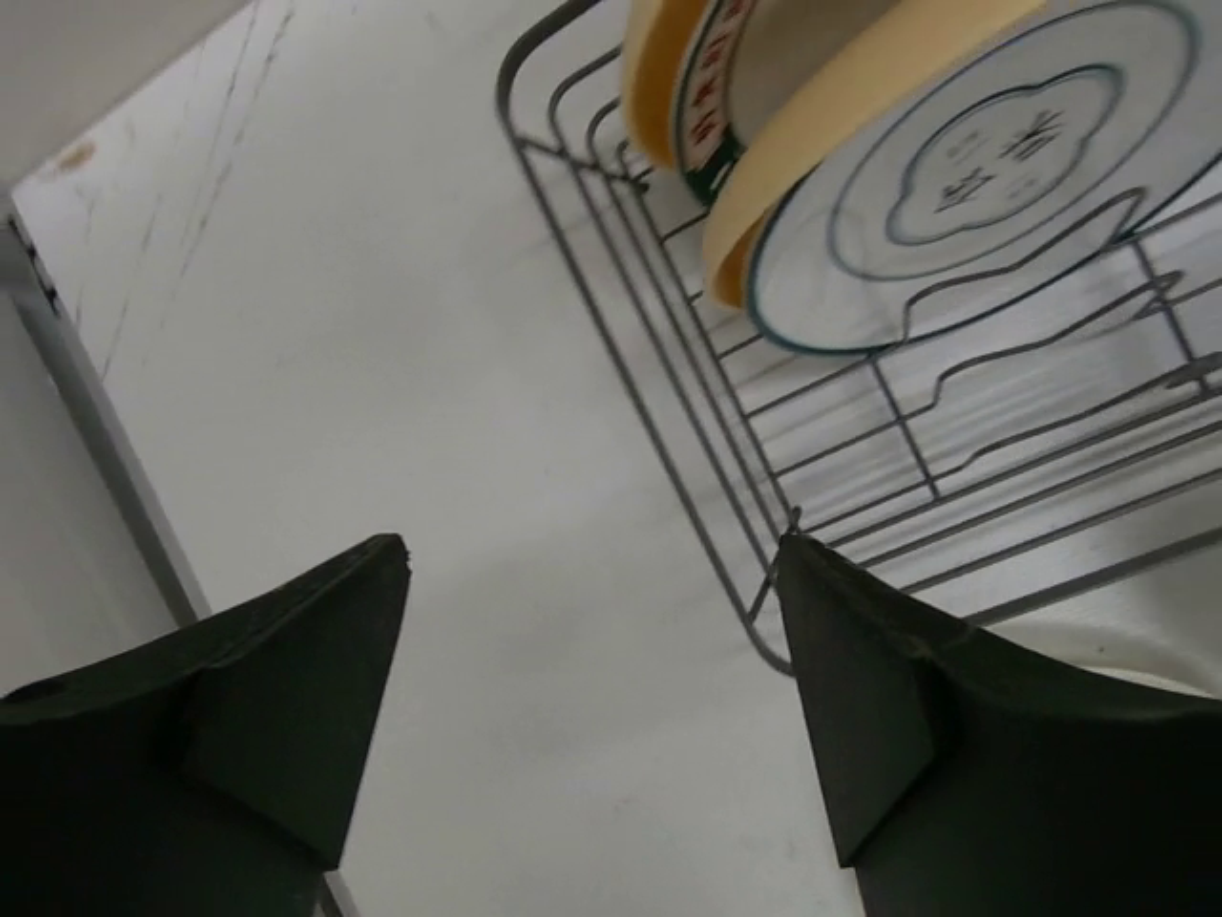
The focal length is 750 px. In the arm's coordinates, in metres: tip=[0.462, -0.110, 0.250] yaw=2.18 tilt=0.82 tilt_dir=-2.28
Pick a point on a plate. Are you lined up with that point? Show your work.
Plate: pixel (1045, 144)
Spot straight below the gripper: (724, 455)
Error right in the picture: about 0.114 m
Error up in the picture: about 0.112 m
Picture right, in the arm's axes = (cos(yaw), sin(yaw)) = (cos(2.18), sin(2.18)) = (-0.572, 0.820)
Picture up, in the arm's axes = (-sin(yaw), cos(yaw)) = (-0.820, -0.572)
Move = error right * picture right + error up * picture up = 0.114 * (-0.572, 0.820) + 0.112 * (-0.820, -0.572) = (-0.157, 0.029) m
Target = tip + move = (0.462, -0.110) + (-0.157, 0.029) = (0.305, -0.081) m
Length of the move = sqrt((-0.157)^2 + 0.029^2) = 0.160 m
Lined up (within 0.02 m)? 0.160 >= 0.02, so no
